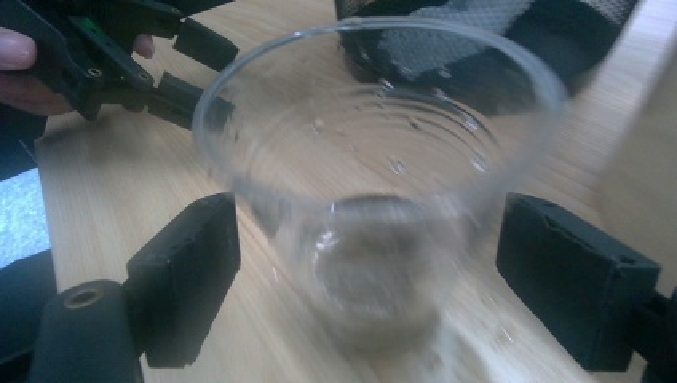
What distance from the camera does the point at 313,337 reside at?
133 millimetres

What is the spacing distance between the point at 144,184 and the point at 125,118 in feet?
0.284

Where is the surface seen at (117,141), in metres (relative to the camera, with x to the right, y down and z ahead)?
(-0.154, -0.036, 0.241)

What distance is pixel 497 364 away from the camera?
119 millimetres

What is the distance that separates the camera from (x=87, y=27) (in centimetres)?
16.8

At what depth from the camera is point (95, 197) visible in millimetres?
204

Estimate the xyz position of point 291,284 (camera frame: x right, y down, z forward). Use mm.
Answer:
(-20, 40, 150)

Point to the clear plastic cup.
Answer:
[376, 184]

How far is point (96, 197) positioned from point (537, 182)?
0.804 feet

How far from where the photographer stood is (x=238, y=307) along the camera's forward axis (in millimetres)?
145

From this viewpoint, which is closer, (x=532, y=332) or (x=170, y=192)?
(x=532, y=332)

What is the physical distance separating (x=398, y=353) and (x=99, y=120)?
271 millimetres

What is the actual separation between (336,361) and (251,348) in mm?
33

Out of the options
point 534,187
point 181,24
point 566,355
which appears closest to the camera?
point 566,355

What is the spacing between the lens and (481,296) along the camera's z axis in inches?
5.39

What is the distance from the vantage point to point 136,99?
0.171 m

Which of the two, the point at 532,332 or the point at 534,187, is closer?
the point at 532,332

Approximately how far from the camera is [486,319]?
0.427 feet
